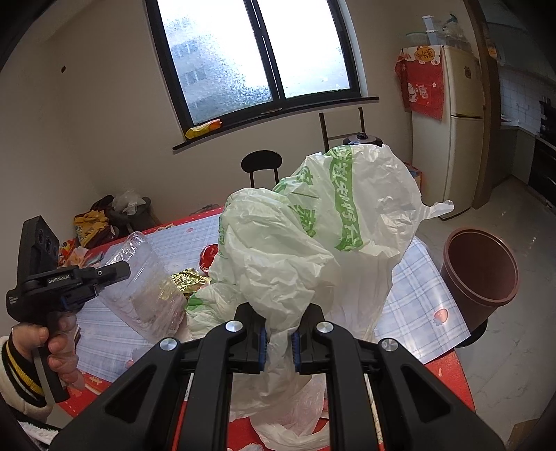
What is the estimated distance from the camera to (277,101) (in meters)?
1.339

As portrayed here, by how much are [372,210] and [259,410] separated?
148mm

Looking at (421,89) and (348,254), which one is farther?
(421,89)

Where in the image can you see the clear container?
[146, 277]

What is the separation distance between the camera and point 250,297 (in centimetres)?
8.5

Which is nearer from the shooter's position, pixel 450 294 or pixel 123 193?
pixel 450 294

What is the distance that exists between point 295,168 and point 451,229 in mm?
1337

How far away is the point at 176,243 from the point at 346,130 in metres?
1.420

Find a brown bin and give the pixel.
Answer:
[481,273]

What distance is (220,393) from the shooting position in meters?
0.047

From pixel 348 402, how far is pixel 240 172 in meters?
1.513

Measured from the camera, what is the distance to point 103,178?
1.200 m

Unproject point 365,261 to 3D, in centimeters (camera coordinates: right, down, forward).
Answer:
(5.3, 1.9, 12.1)

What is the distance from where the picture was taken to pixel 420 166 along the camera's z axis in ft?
4.714

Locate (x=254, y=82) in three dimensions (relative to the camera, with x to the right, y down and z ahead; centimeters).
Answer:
(-15.5, -105.3, 125.0)

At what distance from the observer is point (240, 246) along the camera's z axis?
9.8 cm

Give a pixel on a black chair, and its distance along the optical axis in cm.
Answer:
(261, 166), 115.9 cm

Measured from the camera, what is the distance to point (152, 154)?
48.83 inches

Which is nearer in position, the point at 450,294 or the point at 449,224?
the point at 450,294

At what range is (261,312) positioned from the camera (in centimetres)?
8.3

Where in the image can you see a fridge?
(451, 132)
